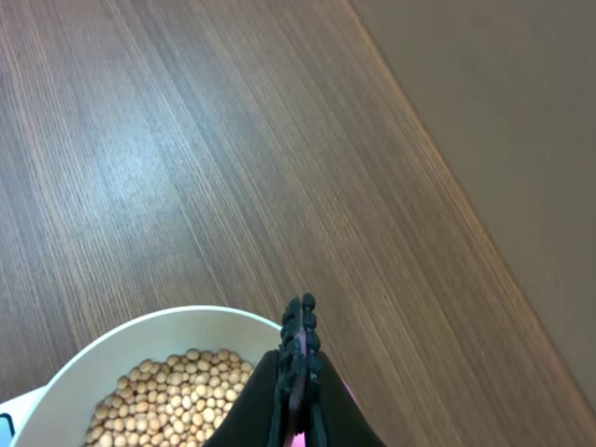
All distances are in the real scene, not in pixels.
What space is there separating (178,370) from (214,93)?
0.258 m

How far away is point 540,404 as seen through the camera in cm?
36.1

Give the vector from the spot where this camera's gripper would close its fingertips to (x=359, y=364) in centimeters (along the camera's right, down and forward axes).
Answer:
(5.1, 8.1, 23.6)

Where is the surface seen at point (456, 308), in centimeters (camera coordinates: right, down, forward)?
(14.7, 7.9, 37.4)

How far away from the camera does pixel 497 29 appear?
0.340 metres

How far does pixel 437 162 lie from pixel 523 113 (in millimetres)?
103

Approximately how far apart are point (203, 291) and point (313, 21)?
0.332m

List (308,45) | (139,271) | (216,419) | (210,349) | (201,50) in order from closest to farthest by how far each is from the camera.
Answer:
(216,419) < (210,349) < (139,271) < (201,50) < (308,45)

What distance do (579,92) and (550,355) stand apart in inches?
9.51

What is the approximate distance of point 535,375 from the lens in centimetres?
37.0

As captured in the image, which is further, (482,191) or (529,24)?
(482,191)

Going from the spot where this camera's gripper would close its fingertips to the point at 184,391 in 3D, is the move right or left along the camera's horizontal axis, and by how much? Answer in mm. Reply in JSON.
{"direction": "left", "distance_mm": 67}

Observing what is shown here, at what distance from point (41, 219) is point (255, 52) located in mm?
259

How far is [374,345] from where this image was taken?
340 mm

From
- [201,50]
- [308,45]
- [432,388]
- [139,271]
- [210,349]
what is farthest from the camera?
[308,45]

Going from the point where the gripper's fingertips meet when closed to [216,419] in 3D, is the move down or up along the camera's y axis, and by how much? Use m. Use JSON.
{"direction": "down", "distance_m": 0.081}

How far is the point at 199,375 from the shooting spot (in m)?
0.248

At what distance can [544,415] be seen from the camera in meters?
0.358

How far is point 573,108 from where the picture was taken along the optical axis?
0.306 m

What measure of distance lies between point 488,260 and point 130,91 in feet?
1.248

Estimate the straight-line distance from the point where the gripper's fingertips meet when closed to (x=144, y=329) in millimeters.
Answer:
142

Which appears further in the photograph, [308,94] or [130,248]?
[308,94]

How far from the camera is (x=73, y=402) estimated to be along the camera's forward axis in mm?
207

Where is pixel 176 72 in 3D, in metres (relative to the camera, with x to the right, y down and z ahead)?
(-0.117, -0.145, 0.386)

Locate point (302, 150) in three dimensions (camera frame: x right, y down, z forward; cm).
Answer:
(0.4, -7.0, 39.2)

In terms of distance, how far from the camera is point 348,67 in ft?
1.470

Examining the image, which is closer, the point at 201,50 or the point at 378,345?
the point at 378,345
